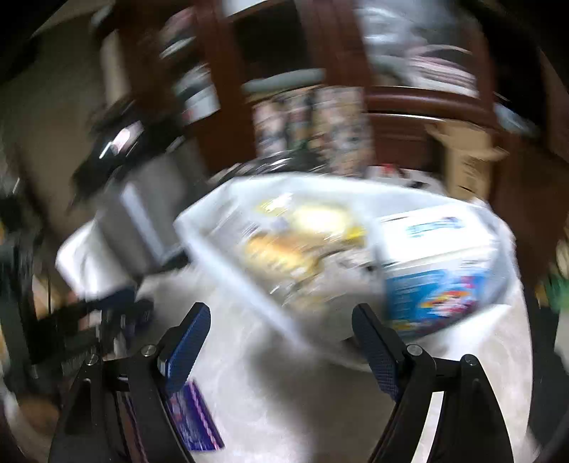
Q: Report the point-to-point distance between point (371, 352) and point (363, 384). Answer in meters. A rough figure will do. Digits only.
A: 0.10
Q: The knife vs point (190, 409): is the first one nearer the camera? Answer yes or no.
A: can't see any knife
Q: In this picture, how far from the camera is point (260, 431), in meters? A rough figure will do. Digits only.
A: 0.13
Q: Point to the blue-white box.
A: (437, 256)
